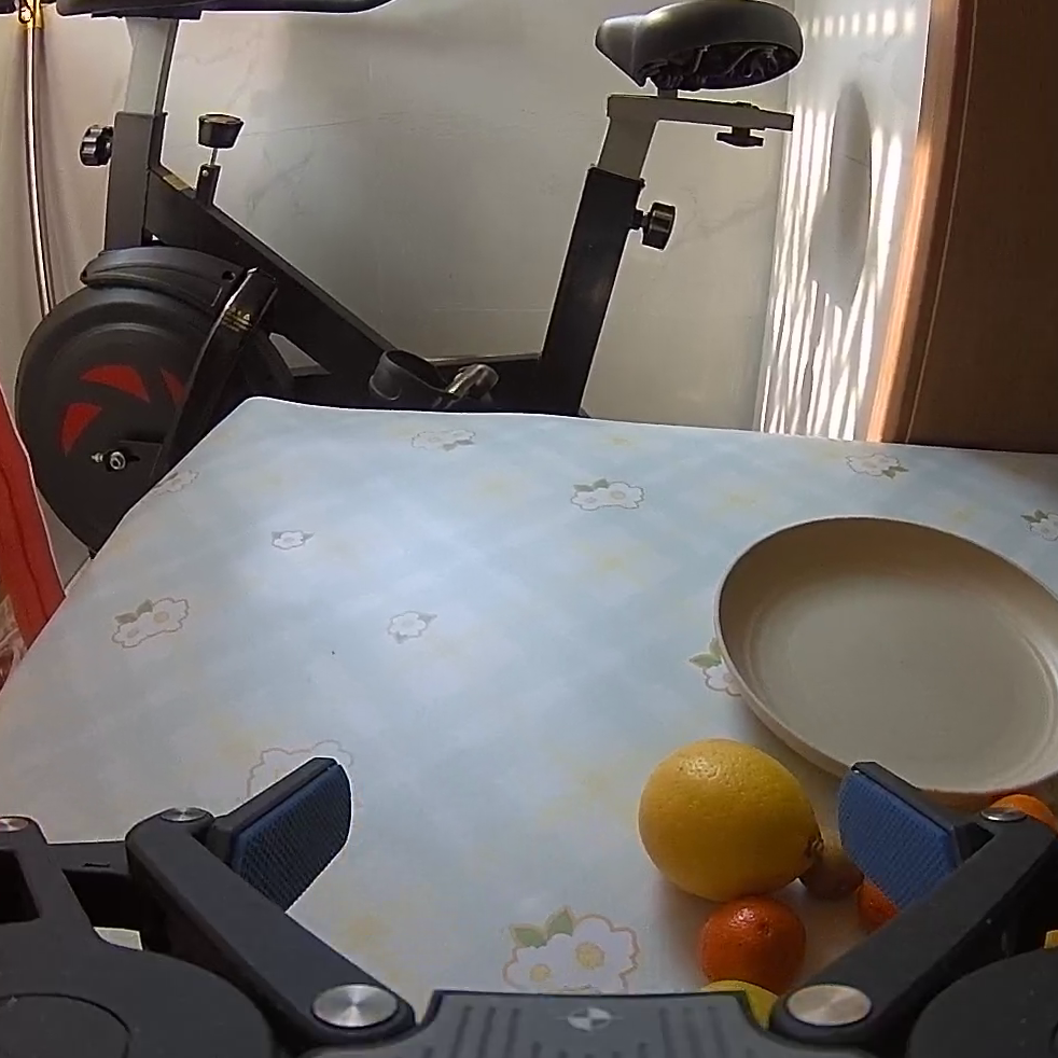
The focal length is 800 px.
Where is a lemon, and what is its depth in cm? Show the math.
Position in the image: (723, 815)
Edge pixels: (644, 846), (804, 793)
Size in the image = sqrt((804 - 644)^2 + (846 - 793)^2) = 169 px
True size: about 5.6 cm
Depth = focal length * true size / size in the image = 800 * 5.6 / 169 = 26.5 cm
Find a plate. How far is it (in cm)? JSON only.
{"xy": [896, 644], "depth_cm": 38.6}
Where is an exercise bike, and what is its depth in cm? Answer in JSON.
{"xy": [136, 362], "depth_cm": 90.1}
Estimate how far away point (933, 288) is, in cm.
55.7
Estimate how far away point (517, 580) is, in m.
0.430
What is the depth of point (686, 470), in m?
0.536
